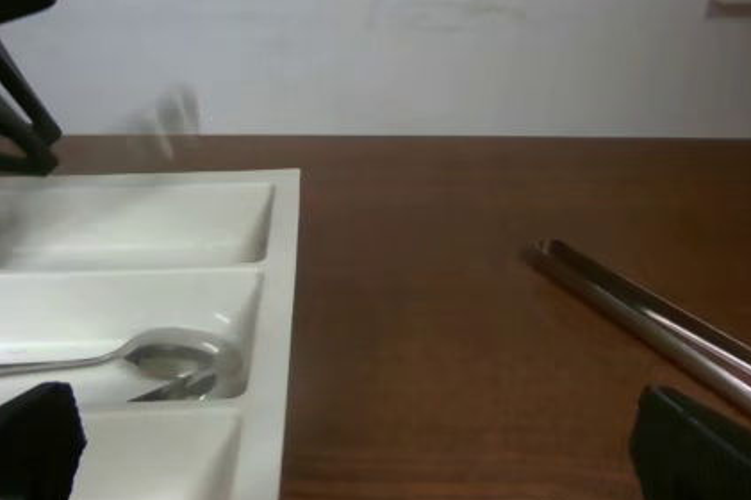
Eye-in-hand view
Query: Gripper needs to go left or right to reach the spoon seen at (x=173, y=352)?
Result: left
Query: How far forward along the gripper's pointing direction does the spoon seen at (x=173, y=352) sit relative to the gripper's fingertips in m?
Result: approximately 0.191 meters
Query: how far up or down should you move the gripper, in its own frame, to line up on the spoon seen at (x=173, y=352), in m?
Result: 0.145 meters down
